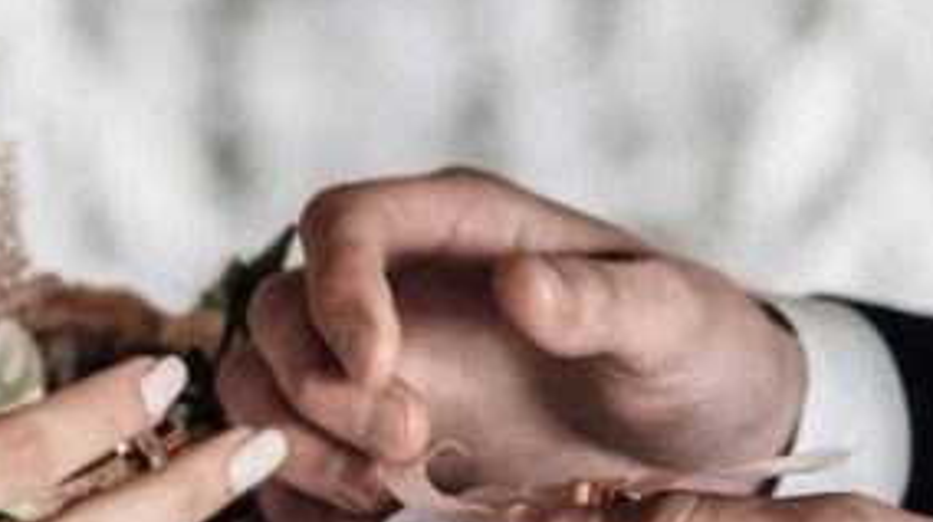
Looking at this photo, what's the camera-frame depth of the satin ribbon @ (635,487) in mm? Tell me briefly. I'd say 884 millimeters.
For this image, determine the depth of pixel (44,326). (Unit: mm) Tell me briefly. The camera is 934 millimeters from pixel (44,326).
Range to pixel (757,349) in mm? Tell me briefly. Pixel (757,349) sits about 964 millimeters away.
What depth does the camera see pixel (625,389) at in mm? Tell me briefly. It's about 952 millimeters away.
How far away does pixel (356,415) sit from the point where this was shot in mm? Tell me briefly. Approximately 895 millimeters.
